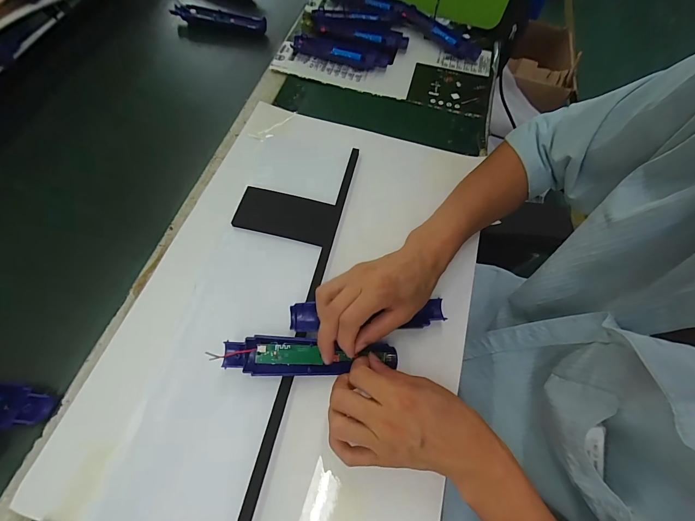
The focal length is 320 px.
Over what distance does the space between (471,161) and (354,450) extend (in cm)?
42.1

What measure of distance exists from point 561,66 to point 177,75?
1736 millimetres

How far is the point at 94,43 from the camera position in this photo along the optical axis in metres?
0.570

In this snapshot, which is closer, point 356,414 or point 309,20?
point 356,414

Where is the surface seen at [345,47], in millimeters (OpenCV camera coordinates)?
(-4, -386, 573)

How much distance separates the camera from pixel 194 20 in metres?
0.595

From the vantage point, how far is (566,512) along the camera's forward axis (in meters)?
0.320

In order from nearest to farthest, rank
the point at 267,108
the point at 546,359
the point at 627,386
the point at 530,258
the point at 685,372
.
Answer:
the point at 685,372
the point at 627,386
the point at 546,359
the point at 267,108
the point at 530,258

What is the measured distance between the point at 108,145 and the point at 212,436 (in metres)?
0.628

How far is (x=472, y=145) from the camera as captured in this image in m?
0.496

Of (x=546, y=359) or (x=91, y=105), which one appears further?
(x=91, y=105)

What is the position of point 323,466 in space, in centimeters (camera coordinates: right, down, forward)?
(-2.3, 19.7, 30.3)

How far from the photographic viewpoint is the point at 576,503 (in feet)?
1.047

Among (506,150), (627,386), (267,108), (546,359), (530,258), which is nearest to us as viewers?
(627,386)

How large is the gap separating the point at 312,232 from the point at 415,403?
0.235 meters

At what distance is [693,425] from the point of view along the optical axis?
0.509 feet

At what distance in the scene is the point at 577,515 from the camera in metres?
0.314

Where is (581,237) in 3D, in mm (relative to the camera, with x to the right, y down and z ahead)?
(228, -23, 308)

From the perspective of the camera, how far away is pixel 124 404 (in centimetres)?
30.6

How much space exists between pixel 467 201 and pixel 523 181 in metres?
0.076

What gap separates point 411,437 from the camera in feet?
0.842

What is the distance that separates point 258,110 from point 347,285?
0.340 meters

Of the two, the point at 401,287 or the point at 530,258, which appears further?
the point at 530,258
